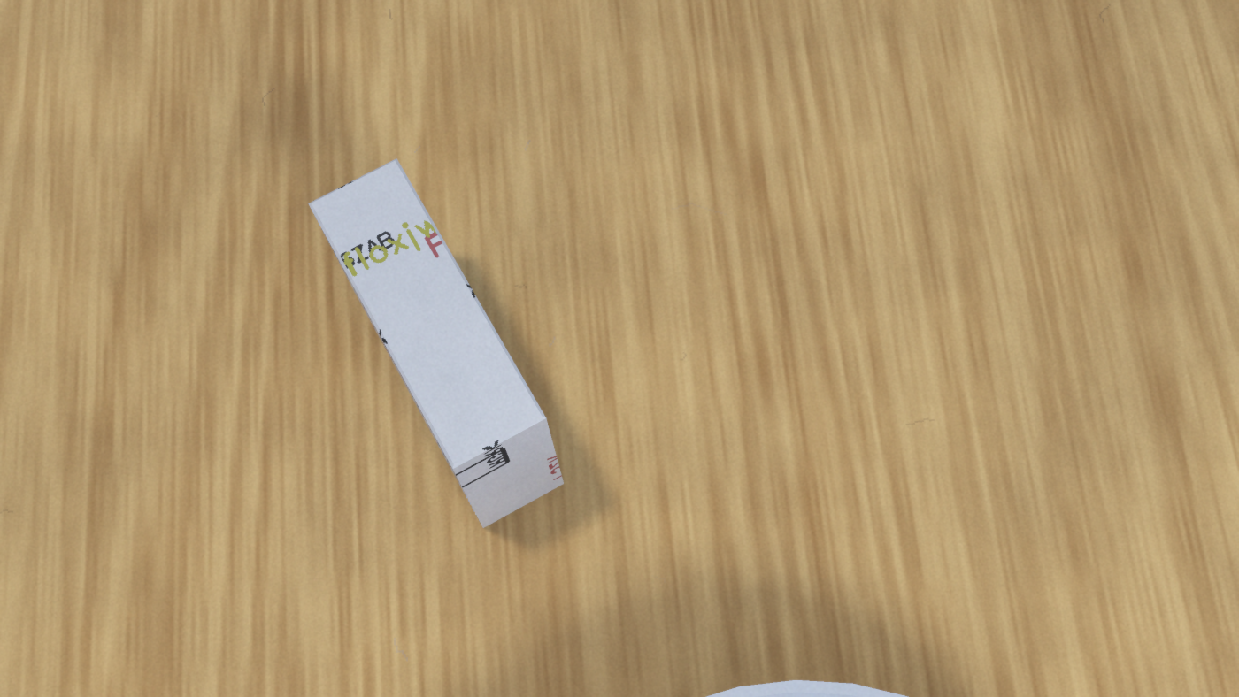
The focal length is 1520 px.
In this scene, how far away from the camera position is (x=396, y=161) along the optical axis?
0.42m

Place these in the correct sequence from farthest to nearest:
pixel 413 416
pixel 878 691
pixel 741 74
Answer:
pixel 741 74
pixel 413 416
pixel 878 691

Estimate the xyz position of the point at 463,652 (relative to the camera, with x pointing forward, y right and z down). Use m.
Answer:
(0.442, -0.045, 0.088)

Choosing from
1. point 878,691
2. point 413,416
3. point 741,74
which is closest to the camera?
point 878,691

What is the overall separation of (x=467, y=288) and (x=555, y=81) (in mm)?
123

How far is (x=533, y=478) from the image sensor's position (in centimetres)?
43.6

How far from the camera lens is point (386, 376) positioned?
0.47m

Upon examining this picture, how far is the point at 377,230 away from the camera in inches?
16.39

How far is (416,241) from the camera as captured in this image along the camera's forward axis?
0.41 meters

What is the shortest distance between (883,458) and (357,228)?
0.17 meters

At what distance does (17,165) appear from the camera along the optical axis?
50.3 cm

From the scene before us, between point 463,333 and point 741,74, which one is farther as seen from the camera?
point 741,74

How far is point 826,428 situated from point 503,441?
114 millimetres

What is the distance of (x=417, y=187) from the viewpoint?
1.623 ft

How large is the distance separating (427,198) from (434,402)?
4.51 inches

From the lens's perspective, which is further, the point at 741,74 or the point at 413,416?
the point at 741,74

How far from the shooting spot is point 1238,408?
459 millimetres

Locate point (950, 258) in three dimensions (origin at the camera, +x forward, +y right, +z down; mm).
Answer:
(479, 104, -28)

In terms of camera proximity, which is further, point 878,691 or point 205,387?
point 205,387

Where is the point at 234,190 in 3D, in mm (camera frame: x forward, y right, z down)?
(497, -125, -52)

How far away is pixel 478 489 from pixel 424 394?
3.5 centimetres

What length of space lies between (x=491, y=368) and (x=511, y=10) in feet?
0.55

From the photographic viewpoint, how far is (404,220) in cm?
41.7
